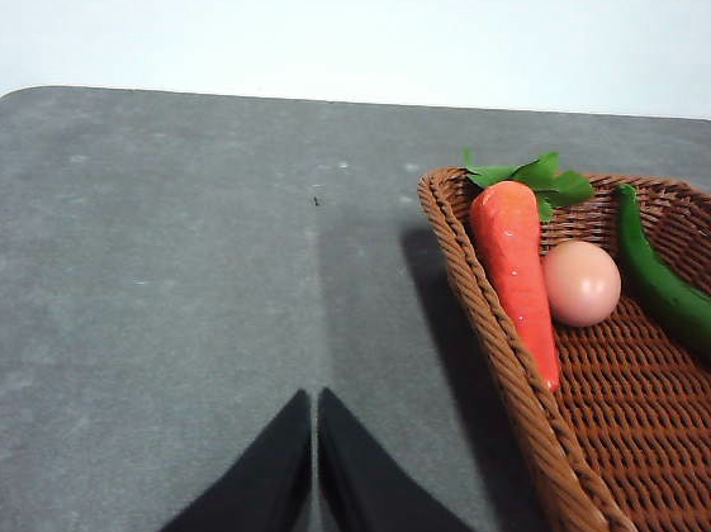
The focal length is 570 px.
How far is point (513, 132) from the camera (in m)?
0.66
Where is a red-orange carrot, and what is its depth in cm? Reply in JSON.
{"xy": [503, 212], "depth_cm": 33.6}
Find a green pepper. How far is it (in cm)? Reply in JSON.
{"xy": [676, 304], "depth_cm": 32.3}
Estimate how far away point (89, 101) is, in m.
0.66
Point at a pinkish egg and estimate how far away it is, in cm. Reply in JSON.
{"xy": [582, 278], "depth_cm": 31.3}
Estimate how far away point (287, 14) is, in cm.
65.7
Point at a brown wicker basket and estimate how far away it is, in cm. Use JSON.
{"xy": [616, 443], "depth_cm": 26.2}
